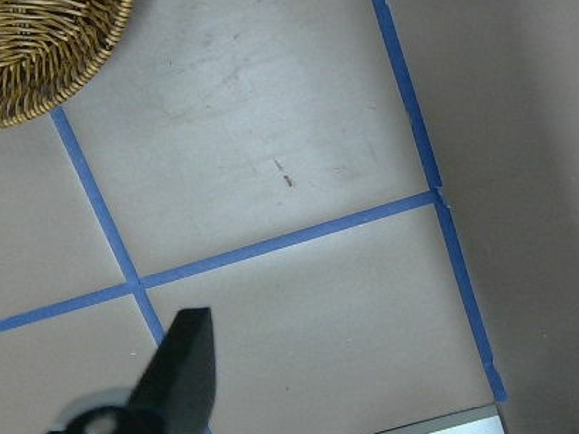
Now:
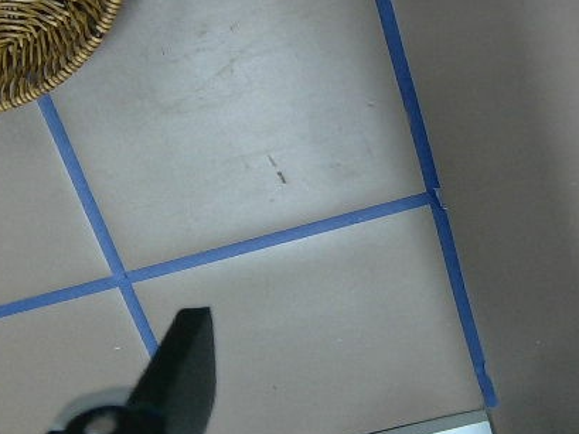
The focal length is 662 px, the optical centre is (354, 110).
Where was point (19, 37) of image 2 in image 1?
[31, 52]
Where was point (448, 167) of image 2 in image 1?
[449, 166]
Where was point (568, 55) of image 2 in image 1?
[562, 53]
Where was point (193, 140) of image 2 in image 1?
[201, 147]
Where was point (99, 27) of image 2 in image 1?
[108, 40]
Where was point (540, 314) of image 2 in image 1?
[545, 308]
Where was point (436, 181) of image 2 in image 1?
[439, 180]
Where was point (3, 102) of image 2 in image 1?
[18, 115]
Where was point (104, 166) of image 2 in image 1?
[116, 175]
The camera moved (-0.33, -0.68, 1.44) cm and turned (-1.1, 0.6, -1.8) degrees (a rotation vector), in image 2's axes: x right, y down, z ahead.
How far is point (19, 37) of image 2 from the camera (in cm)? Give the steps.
In image 1: (31, 52)
Lens distortion: small
Corrected for the turn = (31, 52) rotated by (1.1, -0.6, 1.8) degrees = (24, 29)
Disparity in y = 29 - 37 = -8 px, too small to triangulate
Depth by eye ≈ 42.8 cm
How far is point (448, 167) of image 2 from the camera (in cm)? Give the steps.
In image 1: (449, 166)
Lens distortion: small
Corrected for the turn = (449, 166) rotated by (1.1, -0.6, 1.8) degrees = (440, 156)
Disparity in y = 156 - 167 = -11 px
Pixels from centre = 156 - 110 = 46 px
Depth = (focal length · move down - pixels from centre · move ahead) / disparity = (662 · (-0.68) - 46 · 1.44) / (-11) = (-450.16 - 66.24) / (-11) = -516.4 / (-11) = 46.9 cm
